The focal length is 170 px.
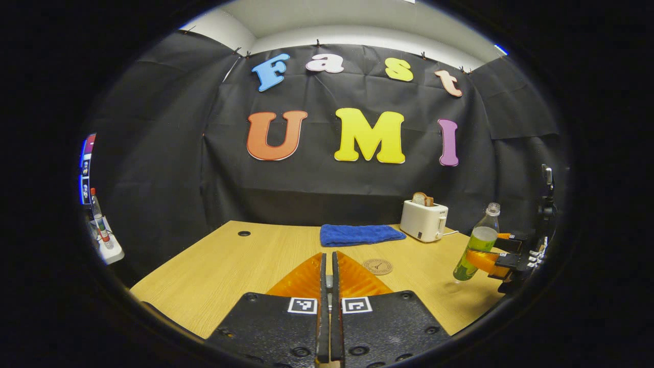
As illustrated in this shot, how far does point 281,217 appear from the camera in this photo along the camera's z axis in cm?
71.9

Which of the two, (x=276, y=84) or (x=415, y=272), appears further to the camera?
(x=276, y=84)

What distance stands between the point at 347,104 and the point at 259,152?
1.668ft

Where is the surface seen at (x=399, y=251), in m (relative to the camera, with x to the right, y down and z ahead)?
(0.250, 0.250, 0.477)

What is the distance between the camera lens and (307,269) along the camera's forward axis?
11.3cm

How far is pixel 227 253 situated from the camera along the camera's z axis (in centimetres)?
39.3

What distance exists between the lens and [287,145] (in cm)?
71.9

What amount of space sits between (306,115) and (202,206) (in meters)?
0.755

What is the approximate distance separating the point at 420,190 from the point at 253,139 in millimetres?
866

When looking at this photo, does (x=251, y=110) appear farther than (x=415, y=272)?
Yes

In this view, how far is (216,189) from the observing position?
0.721m

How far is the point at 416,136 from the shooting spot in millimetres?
692

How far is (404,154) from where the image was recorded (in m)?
0.699

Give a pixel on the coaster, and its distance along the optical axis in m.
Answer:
(378, 266), 0.390 m

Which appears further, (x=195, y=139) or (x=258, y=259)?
(x=195, y=139)

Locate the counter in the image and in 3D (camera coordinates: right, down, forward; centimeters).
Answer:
(240, 260), at (-24.1, 23.6, 36.9)

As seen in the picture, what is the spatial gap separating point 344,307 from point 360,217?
68.0 centimetres

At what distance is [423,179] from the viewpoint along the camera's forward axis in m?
0.696

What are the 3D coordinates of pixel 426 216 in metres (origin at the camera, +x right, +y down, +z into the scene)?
(0.371, 0.126, 0.517)
